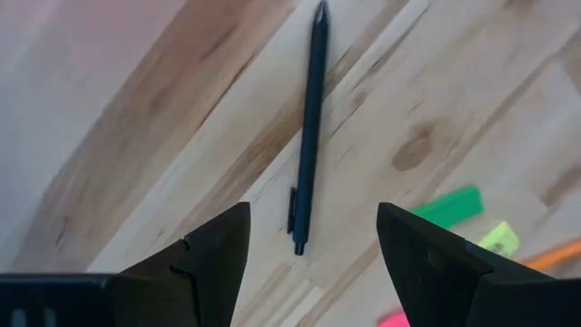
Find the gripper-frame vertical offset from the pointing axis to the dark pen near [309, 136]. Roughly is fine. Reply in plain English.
Offset is 13 mm up.
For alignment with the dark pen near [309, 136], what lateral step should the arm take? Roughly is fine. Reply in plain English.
From here, 1 mm to the left.
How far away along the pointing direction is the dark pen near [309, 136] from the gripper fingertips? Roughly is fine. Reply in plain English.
About 69 mm.
